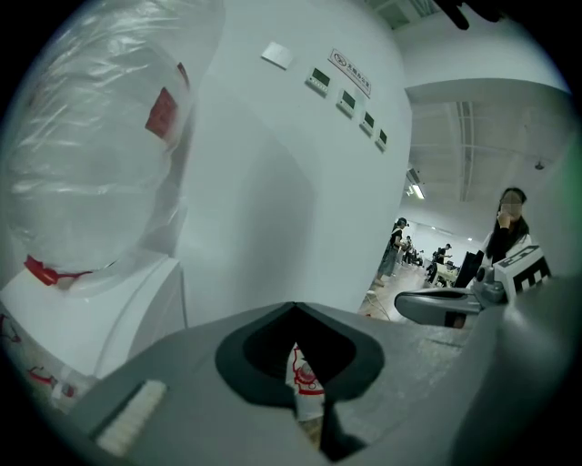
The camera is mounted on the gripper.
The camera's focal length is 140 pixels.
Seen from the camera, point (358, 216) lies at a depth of 536 mm.
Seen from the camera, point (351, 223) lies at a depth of 523 mm.
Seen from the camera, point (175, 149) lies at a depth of 209 mm.
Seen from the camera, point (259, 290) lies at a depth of 402 mm.
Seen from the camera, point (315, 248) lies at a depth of 464 mm.
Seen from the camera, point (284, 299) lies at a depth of 460 mm.
